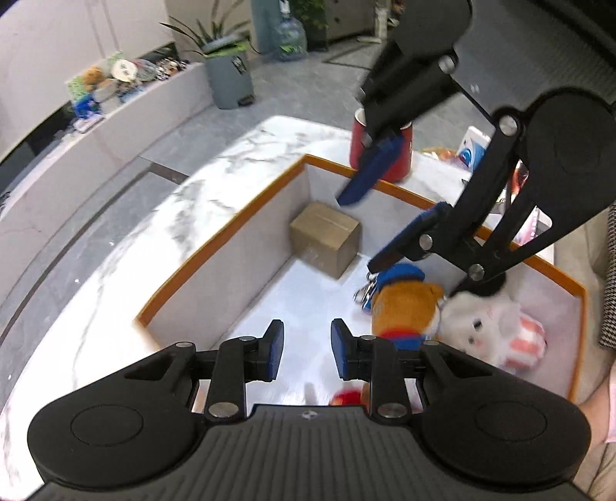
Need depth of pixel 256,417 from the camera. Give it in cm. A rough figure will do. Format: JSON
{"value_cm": 6}
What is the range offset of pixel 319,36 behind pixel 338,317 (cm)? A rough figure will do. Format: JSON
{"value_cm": 172}
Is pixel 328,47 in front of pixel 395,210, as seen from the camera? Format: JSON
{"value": false}
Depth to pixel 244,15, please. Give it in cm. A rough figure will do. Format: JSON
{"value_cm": 141}
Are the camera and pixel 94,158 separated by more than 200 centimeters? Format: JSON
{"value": false}
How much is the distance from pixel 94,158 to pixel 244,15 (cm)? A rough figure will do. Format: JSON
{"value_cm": 137}
